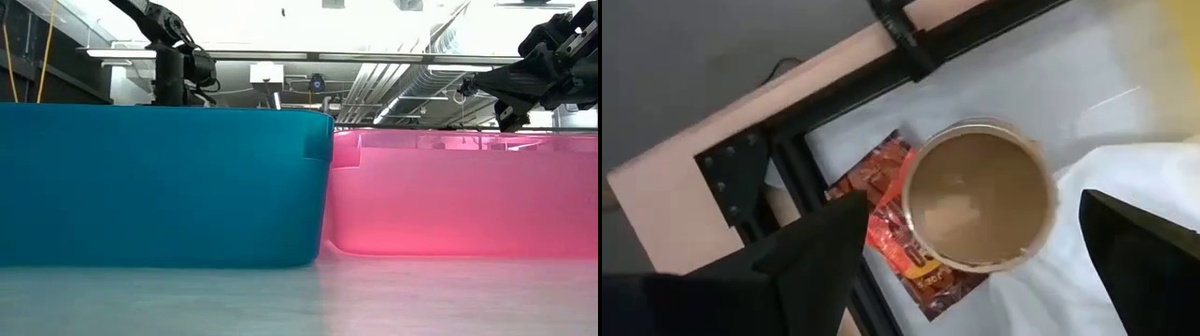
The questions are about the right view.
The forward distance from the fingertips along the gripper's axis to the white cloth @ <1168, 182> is 3in.
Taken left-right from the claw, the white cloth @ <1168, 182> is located 4in right.
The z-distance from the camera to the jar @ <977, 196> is 5in.
